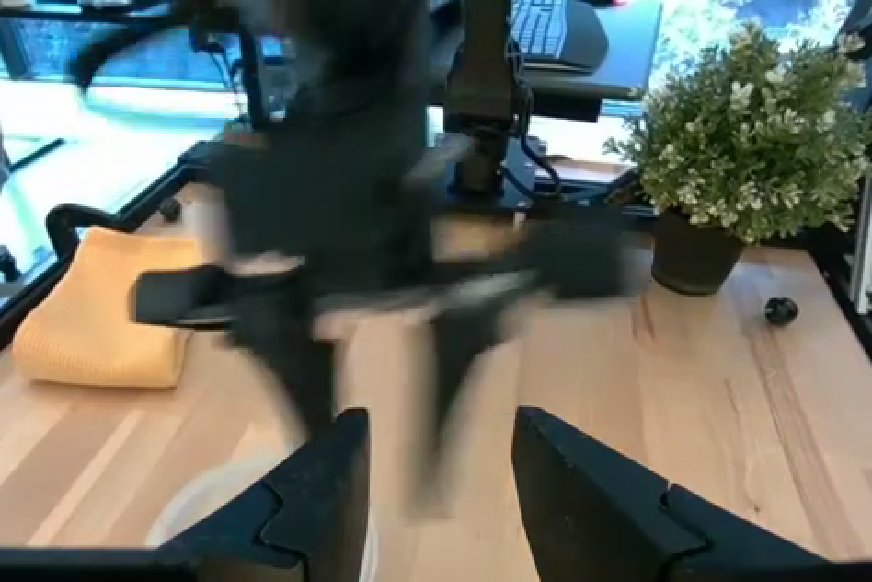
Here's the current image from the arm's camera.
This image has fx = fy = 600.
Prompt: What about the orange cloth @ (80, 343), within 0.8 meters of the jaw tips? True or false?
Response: True

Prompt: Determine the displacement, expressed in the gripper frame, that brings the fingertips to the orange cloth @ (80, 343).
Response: 0.243 meters to the left, 0.105 meters down, 0.336 meters forward

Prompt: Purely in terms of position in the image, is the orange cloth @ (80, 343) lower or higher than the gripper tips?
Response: Higher

